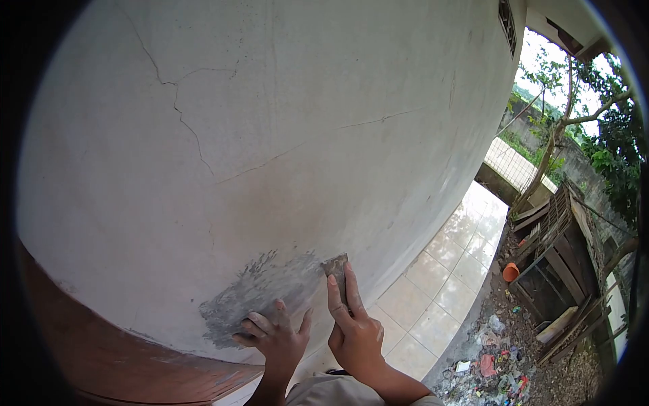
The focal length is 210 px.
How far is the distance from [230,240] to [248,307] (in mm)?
133

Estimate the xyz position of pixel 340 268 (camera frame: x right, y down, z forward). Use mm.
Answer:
(24, 100, 309)

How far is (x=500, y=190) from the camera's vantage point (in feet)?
11.501

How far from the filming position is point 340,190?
21.0cm

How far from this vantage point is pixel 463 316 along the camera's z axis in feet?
4.548

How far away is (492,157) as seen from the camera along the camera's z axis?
384.0 cm

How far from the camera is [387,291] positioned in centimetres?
168.1

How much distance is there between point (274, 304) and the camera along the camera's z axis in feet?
0.874

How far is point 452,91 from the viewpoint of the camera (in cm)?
26.2

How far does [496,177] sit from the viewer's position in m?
3.658

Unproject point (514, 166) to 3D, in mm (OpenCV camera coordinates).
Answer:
(4622, -953, 3465)

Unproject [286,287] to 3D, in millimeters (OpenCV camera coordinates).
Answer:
(-53, 114, 264)

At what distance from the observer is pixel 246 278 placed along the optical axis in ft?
0.614

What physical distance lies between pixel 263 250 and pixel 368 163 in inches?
5.50

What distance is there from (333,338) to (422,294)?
1736 mm

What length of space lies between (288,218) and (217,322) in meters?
0.160
